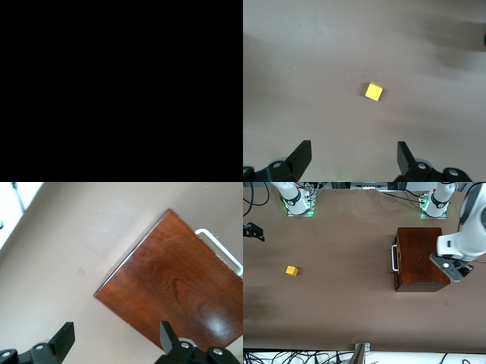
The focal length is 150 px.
**Question:** Distance of the block seen at (373, 92) from the lens?
**Answer:** About 549 mm

**Question:** Let me know the depth of the spot at pixel (365, 149).
**Answer:** About 639 mm

**Question:** The spot at pixel (471, 49) is how far from the camera?
**Answer:** About 533 mm

**Question:** Please give distance of the block seen at (373, 92) from the spot at pixel (332, 91).
**Answer:** About 168 mm

**Question:** From the camera, how far is the spot at pixel (332, 73)?
**Answer:** About 582 mm

**Question:** what depth is the spot at pixel (332, 91) at
**Answer:** About 596 mm

